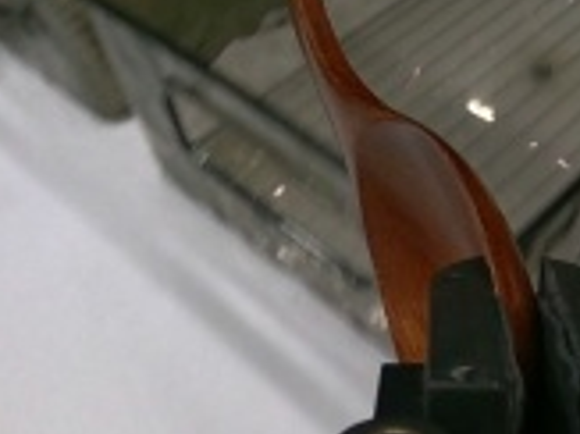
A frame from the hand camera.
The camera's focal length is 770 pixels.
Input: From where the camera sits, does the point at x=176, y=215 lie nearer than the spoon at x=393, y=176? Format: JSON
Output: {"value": false}
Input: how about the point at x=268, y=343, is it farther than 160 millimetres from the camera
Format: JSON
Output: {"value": true}
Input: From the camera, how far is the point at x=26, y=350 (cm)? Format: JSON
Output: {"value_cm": 24.7}
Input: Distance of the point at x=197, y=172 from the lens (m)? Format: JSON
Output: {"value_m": 0.251}
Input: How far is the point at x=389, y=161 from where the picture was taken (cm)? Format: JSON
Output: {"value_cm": 13.7}
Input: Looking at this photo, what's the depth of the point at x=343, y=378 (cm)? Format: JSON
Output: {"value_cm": 22.1}
